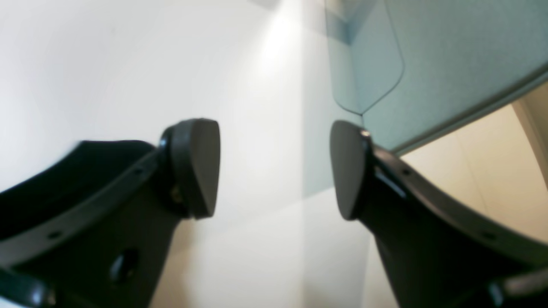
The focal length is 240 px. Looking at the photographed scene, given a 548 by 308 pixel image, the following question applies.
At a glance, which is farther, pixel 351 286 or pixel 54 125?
pixel 351 286

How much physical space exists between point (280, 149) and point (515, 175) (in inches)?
27.88

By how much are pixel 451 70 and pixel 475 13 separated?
0.227 feet

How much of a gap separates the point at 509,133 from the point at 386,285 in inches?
30.14

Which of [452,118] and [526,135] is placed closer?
[452,118]

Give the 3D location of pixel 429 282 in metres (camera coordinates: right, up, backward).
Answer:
(0.040, -0.033, -0.060)

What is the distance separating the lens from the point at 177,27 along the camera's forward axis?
1.073 ft

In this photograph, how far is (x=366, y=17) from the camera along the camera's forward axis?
48.6 cm

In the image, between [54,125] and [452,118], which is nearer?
[54,125]

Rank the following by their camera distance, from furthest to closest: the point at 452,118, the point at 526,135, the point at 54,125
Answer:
the point at 526,135, the point at 452,118, the point at 54,125

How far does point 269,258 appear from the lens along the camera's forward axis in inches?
10.09

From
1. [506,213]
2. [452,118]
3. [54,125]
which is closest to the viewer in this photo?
[54,125]

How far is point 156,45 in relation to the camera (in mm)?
301

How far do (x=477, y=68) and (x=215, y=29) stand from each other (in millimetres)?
349

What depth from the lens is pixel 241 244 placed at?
0.249 meters

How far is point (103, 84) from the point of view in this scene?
25.2 centimetres

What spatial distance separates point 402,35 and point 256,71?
0.249 meters

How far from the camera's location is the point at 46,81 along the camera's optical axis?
0.228 metres

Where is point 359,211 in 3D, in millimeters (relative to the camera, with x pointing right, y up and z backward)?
(32, -22, -88)

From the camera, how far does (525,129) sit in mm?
801

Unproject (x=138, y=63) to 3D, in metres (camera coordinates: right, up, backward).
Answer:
(-0.163, 0.108, -0.280)

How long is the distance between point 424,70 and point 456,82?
0.183 feet

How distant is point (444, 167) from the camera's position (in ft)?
1.580
